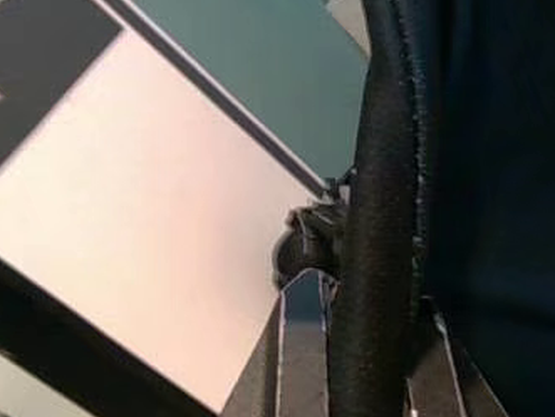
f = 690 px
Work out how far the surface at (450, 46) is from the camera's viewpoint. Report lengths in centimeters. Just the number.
9.2
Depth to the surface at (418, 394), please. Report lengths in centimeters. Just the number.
6.9
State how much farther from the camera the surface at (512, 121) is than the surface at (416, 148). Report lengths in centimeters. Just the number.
2.8
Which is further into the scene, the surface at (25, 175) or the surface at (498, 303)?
surface at (25, 175)
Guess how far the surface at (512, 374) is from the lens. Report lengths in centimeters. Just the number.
9.7
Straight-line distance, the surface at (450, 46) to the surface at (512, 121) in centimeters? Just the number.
1.9
